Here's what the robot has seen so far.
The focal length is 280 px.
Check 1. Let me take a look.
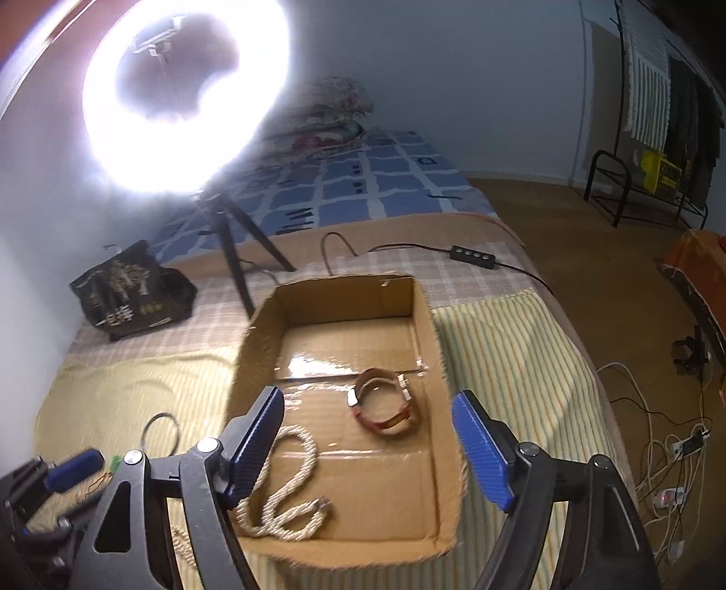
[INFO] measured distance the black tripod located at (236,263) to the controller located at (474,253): 341mm
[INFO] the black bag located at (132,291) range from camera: 329mm
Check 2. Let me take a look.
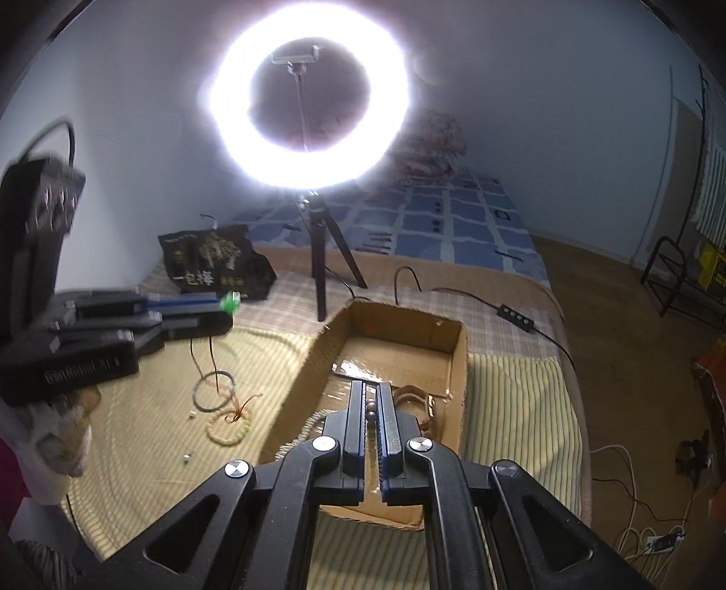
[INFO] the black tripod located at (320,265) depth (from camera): 436mm
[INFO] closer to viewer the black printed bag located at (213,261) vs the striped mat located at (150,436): the striped mat
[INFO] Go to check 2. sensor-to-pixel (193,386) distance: 354mm
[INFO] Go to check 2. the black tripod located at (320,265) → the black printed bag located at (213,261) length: 213mm
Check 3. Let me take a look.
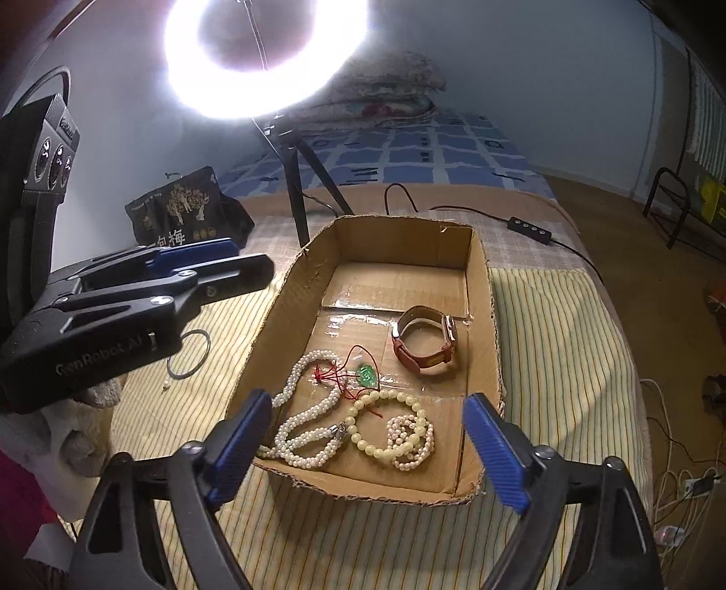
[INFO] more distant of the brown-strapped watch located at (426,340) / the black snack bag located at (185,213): the black snack bag
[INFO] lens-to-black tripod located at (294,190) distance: 346mm
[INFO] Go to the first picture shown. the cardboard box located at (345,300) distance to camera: 315mm
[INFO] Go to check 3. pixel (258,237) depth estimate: 434mm
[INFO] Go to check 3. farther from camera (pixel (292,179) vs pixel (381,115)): pixel (381,115)
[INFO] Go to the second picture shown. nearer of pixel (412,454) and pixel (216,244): pixel (412,454)
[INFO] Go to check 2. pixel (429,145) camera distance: 895mm
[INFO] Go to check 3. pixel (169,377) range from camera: 271mm
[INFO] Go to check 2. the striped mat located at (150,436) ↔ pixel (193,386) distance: 108mm
